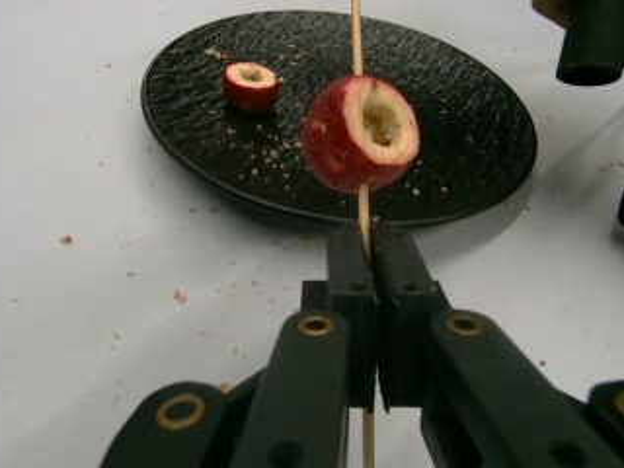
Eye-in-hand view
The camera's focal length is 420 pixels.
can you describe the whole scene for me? a dark gripper is holding a thin wooden stick that goes through a hollowed-out red fruit, which looks like an apple. behind it, a black textured plate holds a smaller red piece with a hollow in its top and some crumbs. more crumbs are scattered over the white surface around the plate, and part of another dark object shows at the upper right.
dist the plate near (x=453, y=108) to point (x=484, y=418)? Give it in cm. Answer in JSON. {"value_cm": 23.0}
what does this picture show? it shows a robot-style gripper holding a skewer with a hollowed red fruit on it, in front of a black plate on a white surface.
What's the distance from my viewpoint to the plate near (x=453, y=108)? Give it in cm. Answer in JSON. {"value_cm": 25.0}
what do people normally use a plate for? it's normally used for holding or serving food.
Is point (x=484, y=418) located more distant from the camera compared to point (x=455, y=77)? Answer in JSON. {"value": false}
At what distance from the camera does point (x=211, y=77) appear? Give it in cm. Answer in JSON. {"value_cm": 24.0}
